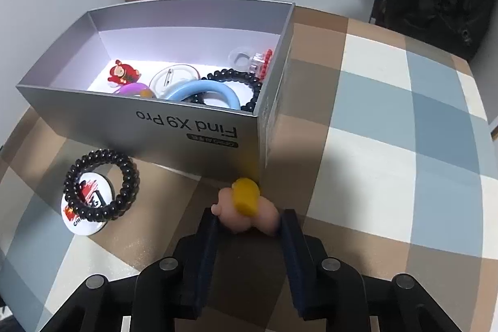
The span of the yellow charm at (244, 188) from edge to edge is 1 centimeter.
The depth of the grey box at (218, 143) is 11 centimeters.
